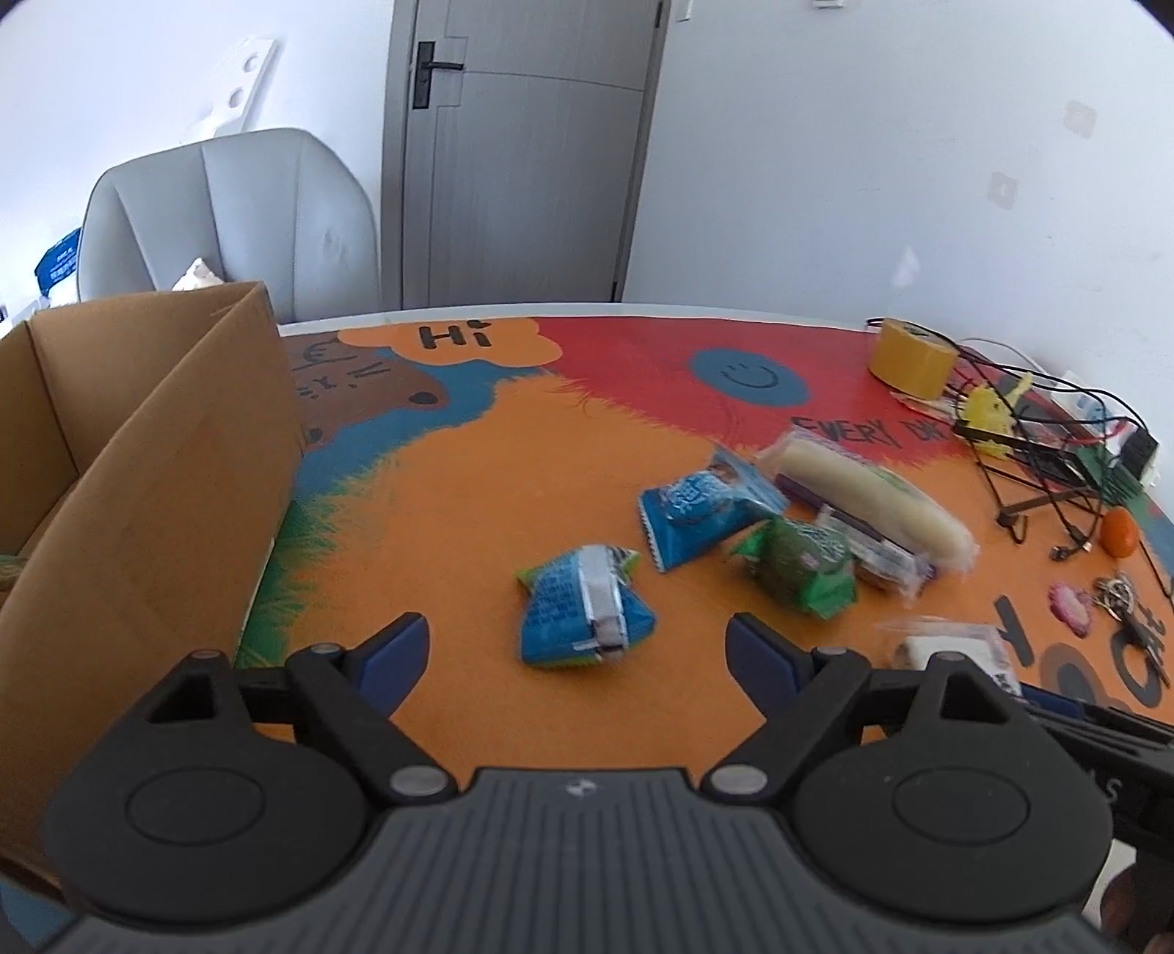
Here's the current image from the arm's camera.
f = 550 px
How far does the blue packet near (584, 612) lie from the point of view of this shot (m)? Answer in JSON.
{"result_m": 0.178}

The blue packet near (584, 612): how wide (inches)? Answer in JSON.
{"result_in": 1.6}

